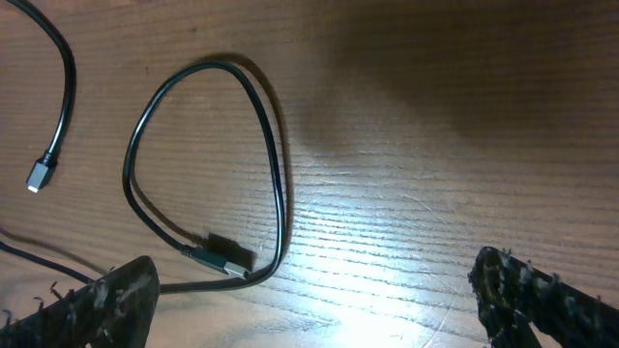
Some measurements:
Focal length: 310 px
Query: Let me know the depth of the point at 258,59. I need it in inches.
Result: 6.3 inches
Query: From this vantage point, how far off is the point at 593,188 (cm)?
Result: 13.0 centimeters
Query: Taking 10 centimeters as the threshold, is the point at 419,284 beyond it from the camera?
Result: Yes
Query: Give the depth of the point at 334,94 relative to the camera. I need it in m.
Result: 0.152 meters
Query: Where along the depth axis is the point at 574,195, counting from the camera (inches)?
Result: 5.2 inches
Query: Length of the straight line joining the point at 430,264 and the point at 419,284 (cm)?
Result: 1.3 centimeters
